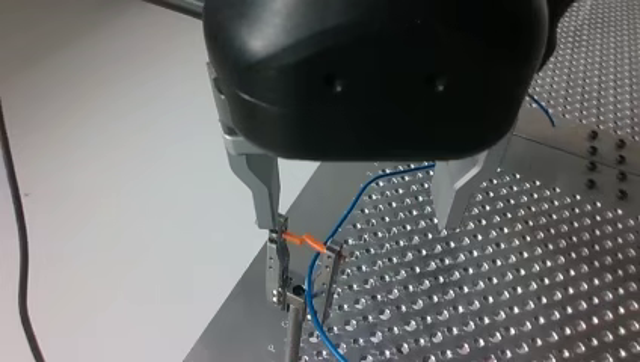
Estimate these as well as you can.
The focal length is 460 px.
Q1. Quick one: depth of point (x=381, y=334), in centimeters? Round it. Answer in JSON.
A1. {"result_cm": 34}

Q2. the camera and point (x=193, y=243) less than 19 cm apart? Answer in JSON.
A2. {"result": false}

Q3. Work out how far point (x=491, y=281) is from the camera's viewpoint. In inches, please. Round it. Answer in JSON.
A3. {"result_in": 15}

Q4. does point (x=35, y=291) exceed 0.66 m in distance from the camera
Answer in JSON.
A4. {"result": false}

